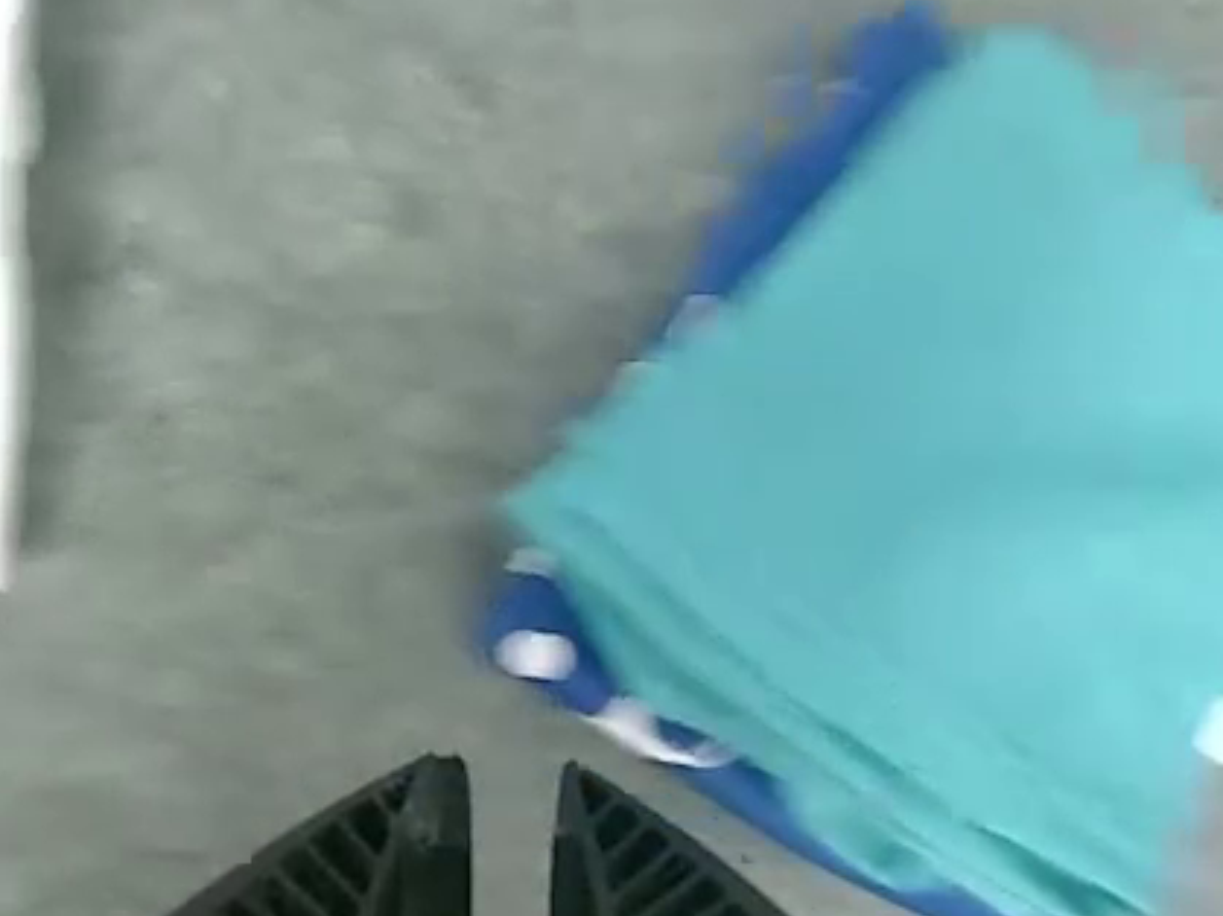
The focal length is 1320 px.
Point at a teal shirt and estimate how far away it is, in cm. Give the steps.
Position in the image: (999, 468)
Edge pixels: (747, 821), (1201, 188)
Span in the image = sqrt((1201 - 747)^2 + (821 - 188)^2) = 779 px
Physical span: about 16.2 cm
Depth = focal length * physical span / span in the image = 1320 * 16.2 / 779 = 27.5 cm
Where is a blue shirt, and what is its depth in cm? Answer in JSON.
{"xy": [839, 100], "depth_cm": 28.5}
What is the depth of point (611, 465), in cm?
24.9
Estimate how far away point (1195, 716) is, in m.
0.271
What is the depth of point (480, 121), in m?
0.276
